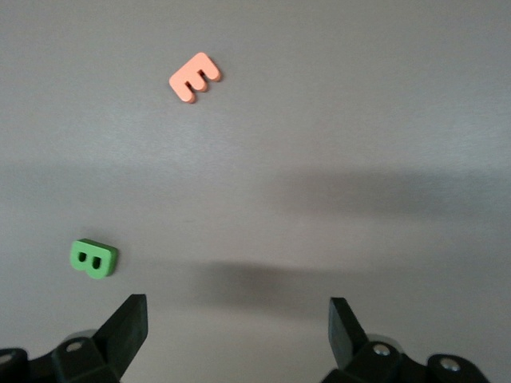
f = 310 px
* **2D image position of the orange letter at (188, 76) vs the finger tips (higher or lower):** higher
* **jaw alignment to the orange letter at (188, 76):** left: 0.04 metres, then up: 0.14 metres
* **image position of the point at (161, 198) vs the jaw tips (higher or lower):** higher
